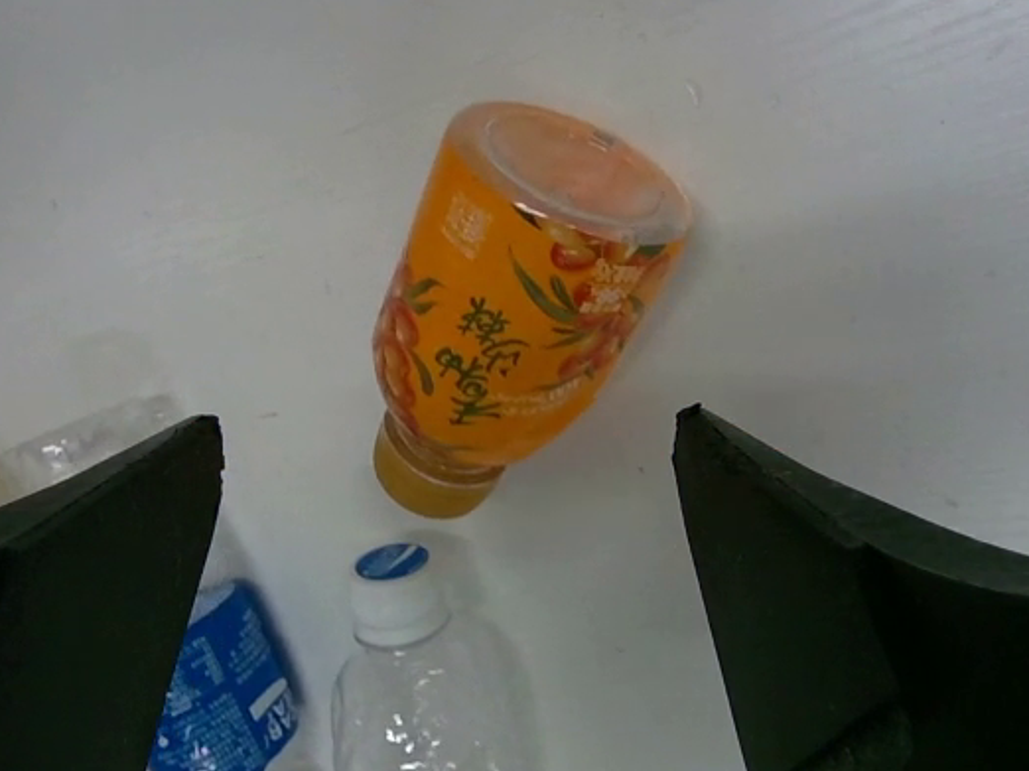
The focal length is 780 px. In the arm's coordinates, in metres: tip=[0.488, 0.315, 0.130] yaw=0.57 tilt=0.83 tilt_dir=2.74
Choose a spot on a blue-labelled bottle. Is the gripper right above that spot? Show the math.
Blue-labelled bottle: pixel (219, 708)
Spot straight below the gripper: (542, 377)
Error right in the image ~ -0.150 m
Error up in the image ~ -0.163 m
Image right, in the arm's axes = (cos(yaw), sin(yaw)) = (cos(0.57), sin(0.57)) = (0.842, 0.540)
Image up, in the arm's axes = (-sin(yaw), cos(yaw)) = (-0.540, 0.842)
Move = error right * image right + error up * image up = -0.150 * (0.842, 0.540) + (-0.163) * (-0.540, 0.842) = (-0.038, -0.218) m
Goal = tip + move = (0.488, 0.315) + (-0.038, -0.218) = (0.450, 0.097) m
Length of the move = sqrt((-0.038)**2 + (-0.218)**2) = 0.221 m
Lined up (within 0.02 m)? 0.221 >= 0.02, so no
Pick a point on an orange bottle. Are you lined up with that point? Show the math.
Orange bottle: pixel (521, 302)
Spot straight below the gripper: (542, 377)
Error right in the image ~ -0.001 m
Error up in the image ~ 0.019 m
Image right, in the arm's axes = (cos(yaw), sin(yaw)) = (cos(0.57), sin(0.57)) = (0.842, 0.540)
Image up, in the arm's axes = (-sin(yaw), cos(yaw)) = (-0.540, 0.842)
Move = error right * image right + error up * image up = -0.001 * (0.842, 0.540) + 0.019 * (-0.540, 0.842) = (-0.011, 0.015) m
Goal = tip + move = (0.488, 0.315) + (-0.011, 0.015) = (0.477, 0.330) m
Length of the move = sqrt((-0.011)**2 + 0.015**2) = 0.019 m
Lined up (within 0.02 m)? 0.019 < 0.02, so yes
